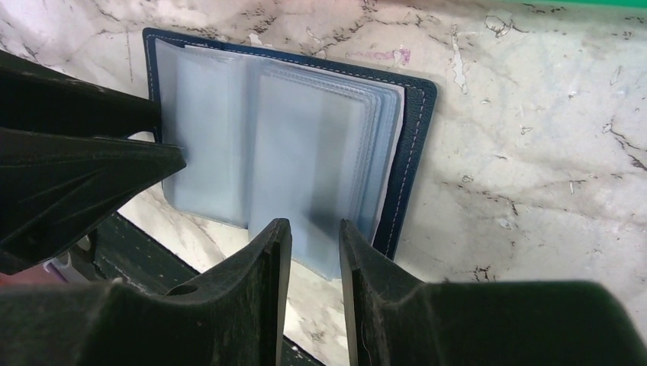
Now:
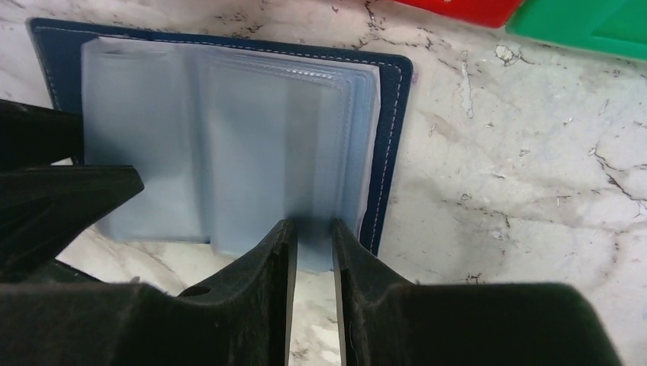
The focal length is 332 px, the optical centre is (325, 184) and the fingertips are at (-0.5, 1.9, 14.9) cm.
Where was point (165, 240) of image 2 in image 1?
[213, 219]
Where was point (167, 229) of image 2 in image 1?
[216, 210]
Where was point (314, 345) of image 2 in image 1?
[330, 329]
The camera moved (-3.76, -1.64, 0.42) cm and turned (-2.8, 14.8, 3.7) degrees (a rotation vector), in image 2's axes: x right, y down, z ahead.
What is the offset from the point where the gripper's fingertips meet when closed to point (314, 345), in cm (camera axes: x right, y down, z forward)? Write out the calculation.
Match in image 1: (330, 329)
Lens distortion: small
With the camera's turn undone = (330, 329) rotated by (2.8, -14.8, -3.7) degrees = (253, 316)
Disparity in x = 253 - 314 = -61 px
Pixels from centre = 253 - 325 = -72 px
Depth = (focal length * move right - pixels from centre * move ahead) / disparity = (332 * (-3.76) - (-72) * 0.42) / (-61) = (-1248.32 - (-30.24)) / (-61) = -1218.08 / (-61) = 20.0 cm
Right of the camera = (x - centre x) * depth / focal length = (314 - 325) * 20.0 / 332 = -0.7 cm
Down from the camera = (y - centre y) * depth / focal length = (345 - 184) * 20.0 / 332 = 9.7 cm
Offset = (right, down, depth) - fingertips = (-0.7, 9.7, 20.0) - (-0.5, 1.9, 14.9) = (-0.2, 7.8, 5.1) cm
Is that point where the fingertips would close? no
